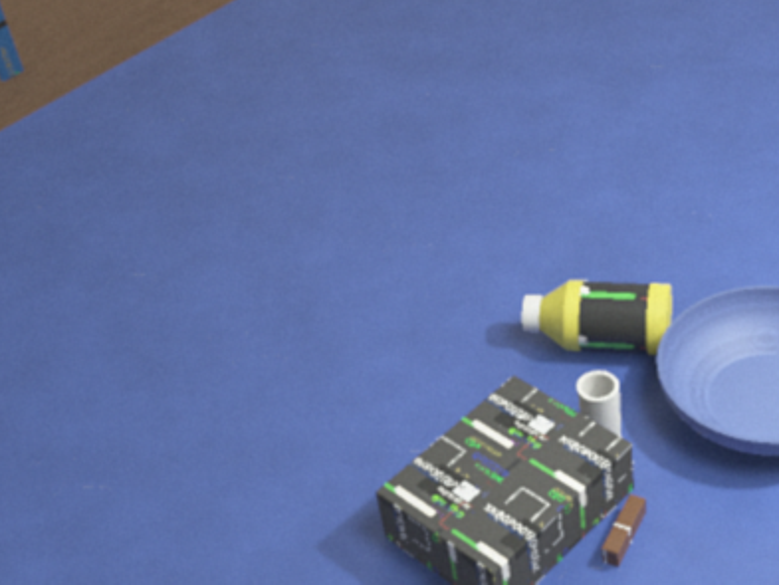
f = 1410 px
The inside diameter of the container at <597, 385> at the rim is 2.6 cm.
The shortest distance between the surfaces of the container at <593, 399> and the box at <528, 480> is 1.1 cm.
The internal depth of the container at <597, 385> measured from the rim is 5.0 cm.
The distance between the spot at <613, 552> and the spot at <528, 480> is 7.7 cm.
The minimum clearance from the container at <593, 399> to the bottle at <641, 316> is 6.1 cm.
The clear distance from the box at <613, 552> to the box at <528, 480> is 0.9 cm.
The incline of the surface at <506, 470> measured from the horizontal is 0°.
